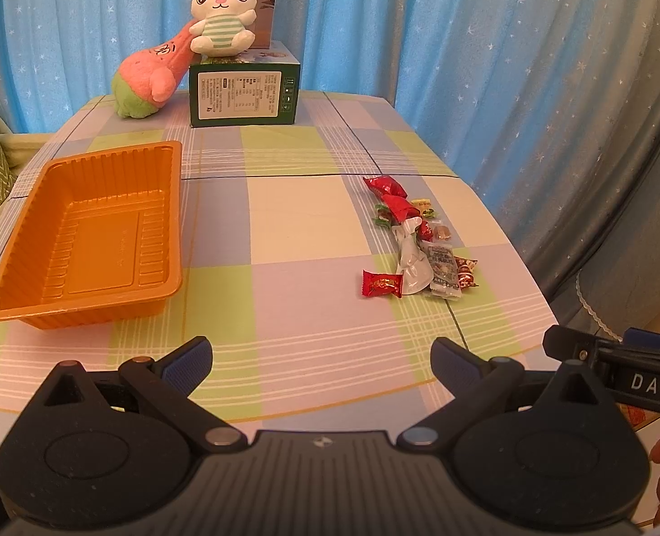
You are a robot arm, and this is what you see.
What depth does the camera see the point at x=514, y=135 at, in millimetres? Depth: 929mm.
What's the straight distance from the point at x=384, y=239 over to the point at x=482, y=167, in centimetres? Straight line: 83.2cm.
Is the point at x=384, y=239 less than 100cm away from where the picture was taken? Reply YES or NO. YES
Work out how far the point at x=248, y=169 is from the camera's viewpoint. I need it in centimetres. Roughly 49.3cm from the viewpoint.
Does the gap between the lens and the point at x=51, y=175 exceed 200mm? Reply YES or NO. YES
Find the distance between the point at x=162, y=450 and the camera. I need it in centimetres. Around 5.2cm.
